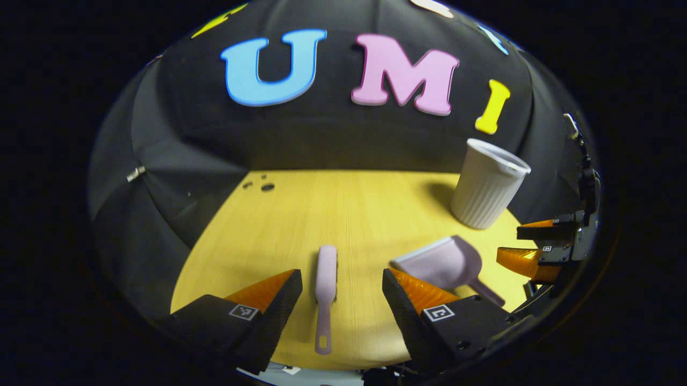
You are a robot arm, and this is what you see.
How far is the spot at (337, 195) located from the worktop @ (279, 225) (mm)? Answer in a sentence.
Taking depth into account, the spot at (337, 195) and the worktop @ (279, 225) are 209 mm apart.
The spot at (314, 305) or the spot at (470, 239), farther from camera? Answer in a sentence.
Comparing the spot at (314, 305) with the spot at (470, 239), the object at greater depth is the spot at (470, 239).
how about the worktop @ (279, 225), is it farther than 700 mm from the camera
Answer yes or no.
no
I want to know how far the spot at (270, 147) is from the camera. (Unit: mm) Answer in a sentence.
The depth of the spot at (270, 147) is 567 mm.
